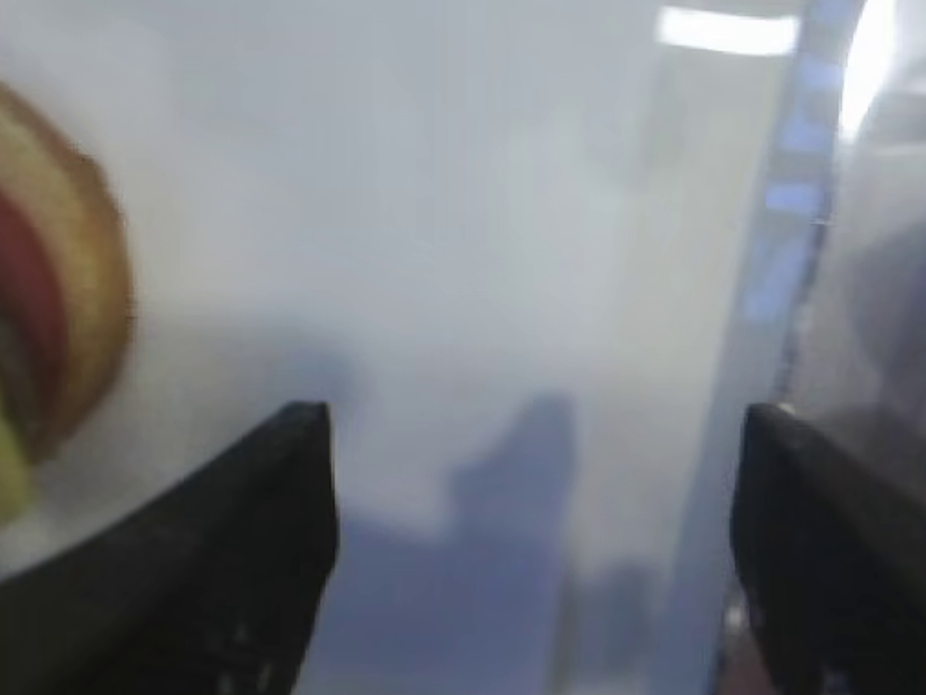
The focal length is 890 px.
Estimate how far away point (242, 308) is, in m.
0.20
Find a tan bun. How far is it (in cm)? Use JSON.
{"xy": [0, 133], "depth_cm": 18.0}
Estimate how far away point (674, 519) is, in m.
0.20
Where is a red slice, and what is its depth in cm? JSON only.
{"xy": [10, 264], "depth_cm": 17.5}
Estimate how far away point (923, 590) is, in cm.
7.2
